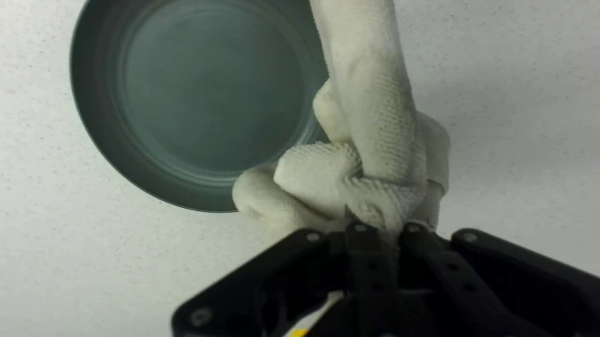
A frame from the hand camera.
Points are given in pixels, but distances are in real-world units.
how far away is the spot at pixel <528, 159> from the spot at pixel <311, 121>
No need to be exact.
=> Approx. 10 inches.
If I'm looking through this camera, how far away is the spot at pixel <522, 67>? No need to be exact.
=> Approx. 14 inches.
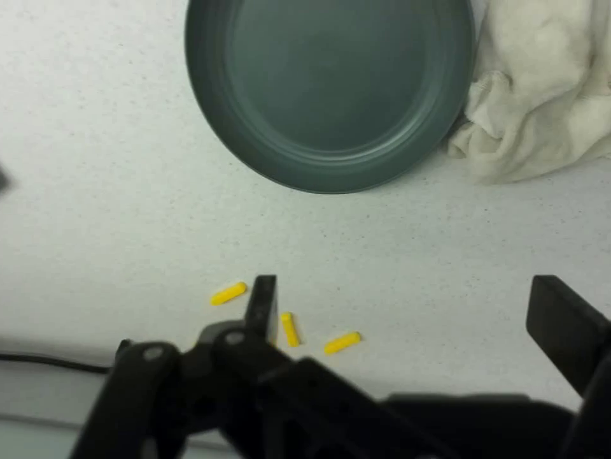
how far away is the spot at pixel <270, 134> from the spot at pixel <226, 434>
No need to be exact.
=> Approx. 16 inches.
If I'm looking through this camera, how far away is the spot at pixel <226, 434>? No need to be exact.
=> Approx. 5 inches.
